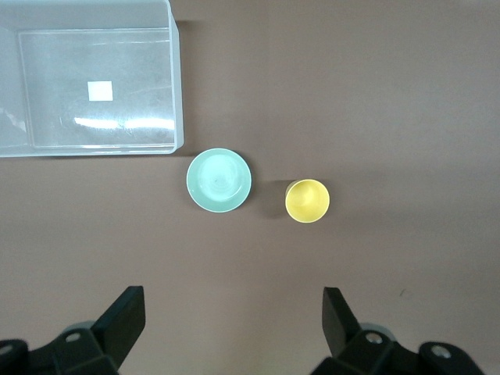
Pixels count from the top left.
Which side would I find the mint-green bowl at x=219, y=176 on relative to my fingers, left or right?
left
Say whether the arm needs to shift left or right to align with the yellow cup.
right
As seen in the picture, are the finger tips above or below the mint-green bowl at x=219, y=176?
below
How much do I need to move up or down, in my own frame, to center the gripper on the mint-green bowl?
up: 5.3 cm
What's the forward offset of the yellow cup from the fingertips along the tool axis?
about 43.4 cm
